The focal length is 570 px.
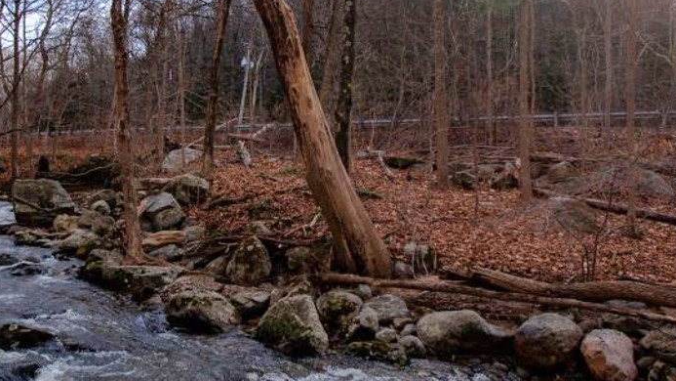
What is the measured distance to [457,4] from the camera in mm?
26706

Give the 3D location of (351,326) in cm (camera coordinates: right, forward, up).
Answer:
(13, 705, -160)

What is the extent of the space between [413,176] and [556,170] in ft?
12.6

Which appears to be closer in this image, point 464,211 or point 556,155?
point 464,211

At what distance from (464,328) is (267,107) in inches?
1288

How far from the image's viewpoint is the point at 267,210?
11.5m

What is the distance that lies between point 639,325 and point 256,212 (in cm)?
693

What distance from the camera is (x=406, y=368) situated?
634cm

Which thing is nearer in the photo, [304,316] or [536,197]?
[304,316]

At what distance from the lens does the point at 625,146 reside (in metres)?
20.6

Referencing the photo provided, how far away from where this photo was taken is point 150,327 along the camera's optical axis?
7399 mm

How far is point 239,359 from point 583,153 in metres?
14.1

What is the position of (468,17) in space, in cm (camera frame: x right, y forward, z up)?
(562, 2518, 761)

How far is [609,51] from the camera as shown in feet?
77.3

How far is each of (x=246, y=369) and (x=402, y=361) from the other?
1671 mm

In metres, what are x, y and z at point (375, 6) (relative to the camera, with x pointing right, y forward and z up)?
(1.83, 28.96, 9.45)

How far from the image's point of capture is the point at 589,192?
13.9 metres

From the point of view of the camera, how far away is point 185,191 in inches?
522

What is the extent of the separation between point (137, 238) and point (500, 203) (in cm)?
746

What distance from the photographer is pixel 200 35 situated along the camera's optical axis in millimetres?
34380

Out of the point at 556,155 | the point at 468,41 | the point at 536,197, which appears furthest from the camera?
the point at 468,41

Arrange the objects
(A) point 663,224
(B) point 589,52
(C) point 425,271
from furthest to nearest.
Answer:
1. (B) point 589,52
2. (A) point 663,224
3. (C) point 425,271

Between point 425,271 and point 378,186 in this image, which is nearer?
point 425,271
